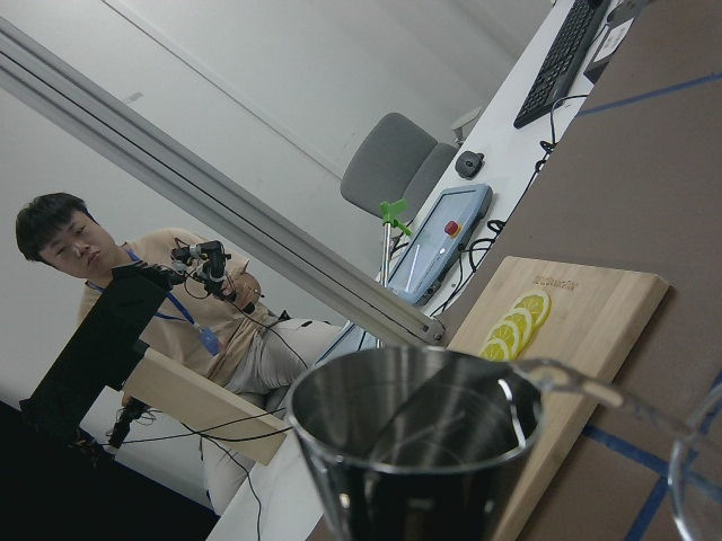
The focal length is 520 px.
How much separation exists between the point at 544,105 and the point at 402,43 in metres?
1.83

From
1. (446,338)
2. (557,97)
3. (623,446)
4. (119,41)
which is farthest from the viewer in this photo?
(119,41)

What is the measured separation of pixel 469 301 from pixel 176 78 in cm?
219.6

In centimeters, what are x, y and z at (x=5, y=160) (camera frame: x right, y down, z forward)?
(-151.3, -48.0, 221.6)

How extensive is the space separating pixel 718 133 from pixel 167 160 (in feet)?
1.87

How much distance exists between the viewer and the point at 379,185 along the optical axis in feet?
6.84

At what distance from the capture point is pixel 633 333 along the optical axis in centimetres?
43.3

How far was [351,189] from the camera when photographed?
2050mm

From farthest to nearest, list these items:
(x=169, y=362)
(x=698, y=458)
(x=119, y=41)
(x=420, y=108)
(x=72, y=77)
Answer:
(x=420, y=108) → (x=119, y=41) → (x=169, y=362) → (x=72, y=77) → (x=698, y=458)

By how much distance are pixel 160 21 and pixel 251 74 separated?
1.480 feet

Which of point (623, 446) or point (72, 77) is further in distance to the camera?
point (72, 77)

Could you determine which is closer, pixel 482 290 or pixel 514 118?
pixel 482 290

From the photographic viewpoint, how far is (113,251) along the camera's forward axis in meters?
1.66

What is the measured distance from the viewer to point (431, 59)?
109.27 inches

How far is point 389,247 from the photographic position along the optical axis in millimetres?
1255

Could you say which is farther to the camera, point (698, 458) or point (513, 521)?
point (513, 521)

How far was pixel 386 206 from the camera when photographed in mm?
1348

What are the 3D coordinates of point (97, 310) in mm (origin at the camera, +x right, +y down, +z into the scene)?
(-585, 82, 1161)

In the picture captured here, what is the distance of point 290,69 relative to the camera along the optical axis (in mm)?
2566

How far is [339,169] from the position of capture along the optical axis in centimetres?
265.9

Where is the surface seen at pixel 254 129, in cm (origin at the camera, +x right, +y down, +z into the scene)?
(-51.7, -69.7, 252.9)

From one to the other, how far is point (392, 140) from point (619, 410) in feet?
6.03

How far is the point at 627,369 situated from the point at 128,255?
1618 millimetres
